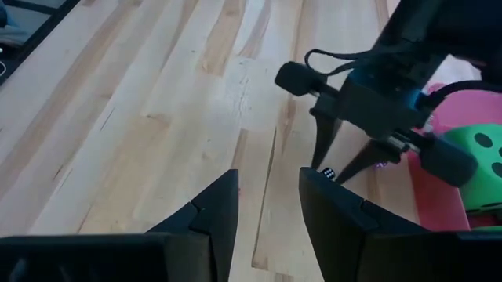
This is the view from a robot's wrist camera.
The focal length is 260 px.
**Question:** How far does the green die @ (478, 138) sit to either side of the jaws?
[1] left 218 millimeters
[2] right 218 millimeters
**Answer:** 2

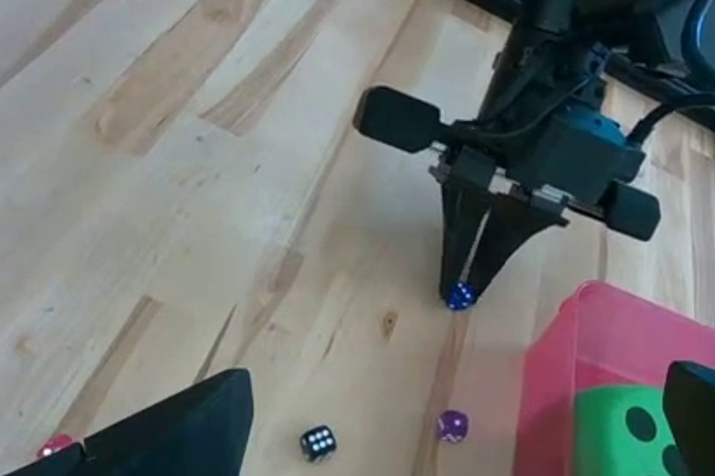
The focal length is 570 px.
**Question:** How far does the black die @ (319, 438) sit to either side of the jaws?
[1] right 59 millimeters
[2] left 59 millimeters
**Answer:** 2

